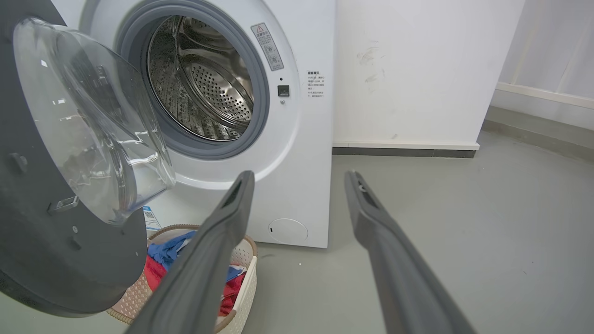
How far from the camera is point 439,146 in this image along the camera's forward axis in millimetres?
1051

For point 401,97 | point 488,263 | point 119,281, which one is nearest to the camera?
point 119,281

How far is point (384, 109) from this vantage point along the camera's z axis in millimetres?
1008

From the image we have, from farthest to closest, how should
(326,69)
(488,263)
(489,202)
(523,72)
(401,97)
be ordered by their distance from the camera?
1. (523,72)
2. (401,97)
3. (489,202)
4. (488,263)
5. (326,69)

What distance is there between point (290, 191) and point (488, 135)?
130.3 cm

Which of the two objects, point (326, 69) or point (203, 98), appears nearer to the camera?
point (326, 69)

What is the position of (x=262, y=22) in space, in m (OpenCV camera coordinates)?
(-0.054, -0.243, 0.389)

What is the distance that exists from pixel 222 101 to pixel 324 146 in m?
0.562

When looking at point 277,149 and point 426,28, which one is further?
point 426,28

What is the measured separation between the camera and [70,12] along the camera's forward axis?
0.414 m

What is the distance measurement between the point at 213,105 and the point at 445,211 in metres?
0.947

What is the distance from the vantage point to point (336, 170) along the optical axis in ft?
3.428

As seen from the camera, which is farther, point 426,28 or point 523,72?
point 523,72

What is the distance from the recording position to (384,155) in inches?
44.47

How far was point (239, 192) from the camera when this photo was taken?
0.313 ft

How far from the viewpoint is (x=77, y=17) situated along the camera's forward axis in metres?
0.421

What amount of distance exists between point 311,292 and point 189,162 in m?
0.462

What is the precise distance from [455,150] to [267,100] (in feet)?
3.262

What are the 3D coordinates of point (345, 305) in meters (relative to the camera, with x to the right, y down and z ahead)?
(0.128, 0.349, 0.561)

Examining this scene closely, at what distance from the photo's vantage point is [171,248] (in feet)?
1.705

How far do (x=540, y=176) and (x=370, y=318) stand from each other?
100.8cm

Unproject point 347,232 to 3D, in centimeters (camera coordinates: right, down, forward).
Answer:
(17.4, 22.1, 75.4)

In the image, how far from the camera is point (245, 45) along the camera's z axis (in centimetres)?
41.3
